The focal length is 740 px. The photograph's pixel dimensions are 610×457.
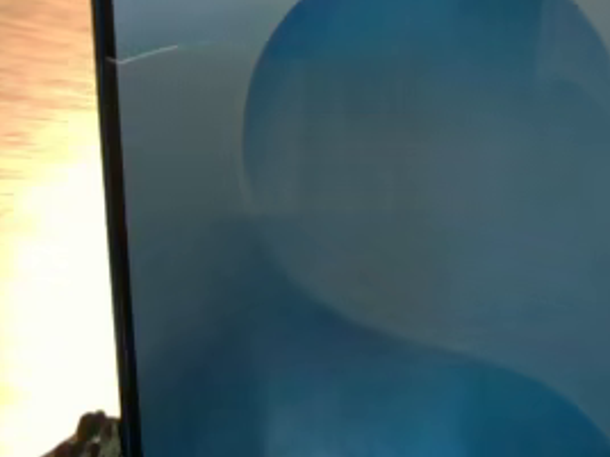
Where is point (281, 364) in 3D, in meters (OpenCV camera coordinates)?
(-0.002, 0.016, 0.090)

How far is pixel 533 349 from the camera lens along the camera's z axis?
0.088 meters

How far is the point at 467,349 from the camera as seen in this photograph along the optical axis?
0.088 metres

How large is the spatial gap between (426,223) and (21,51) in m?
0.168

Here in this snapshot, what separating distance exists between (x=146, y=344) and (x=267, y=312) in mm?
14

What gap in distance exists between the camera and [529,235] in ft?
0.278

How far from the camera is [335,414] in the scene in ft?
0.299

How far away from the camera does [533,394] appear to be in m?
0.089

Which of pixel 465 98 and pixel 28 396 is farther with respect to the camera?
pixel 28 396

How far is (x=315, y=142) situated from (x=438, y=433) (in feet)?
0.127

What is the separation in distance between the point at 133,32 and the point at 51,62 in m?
0.154

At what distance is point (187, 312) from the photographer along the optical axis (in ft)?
0.293

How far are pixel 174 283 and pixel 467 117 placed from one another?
0.127ft

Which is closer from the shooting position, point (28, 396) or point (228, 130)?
point (228, 130)

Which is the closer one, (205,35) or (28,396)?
(205,35)

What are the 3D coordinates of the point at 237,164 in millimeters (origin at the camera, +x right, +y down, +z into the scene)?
(-7, -7, 85)

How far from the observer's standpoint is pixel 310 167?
0.278ft

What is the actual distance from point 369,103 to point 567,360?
0.040 metres

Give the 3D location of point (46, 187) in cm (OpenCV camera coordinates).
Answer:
(-7.9, -1.3, 24.8)

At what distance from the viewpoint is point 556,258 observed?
3.35 inches

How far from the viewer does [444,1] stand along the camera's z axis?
0.080 meters
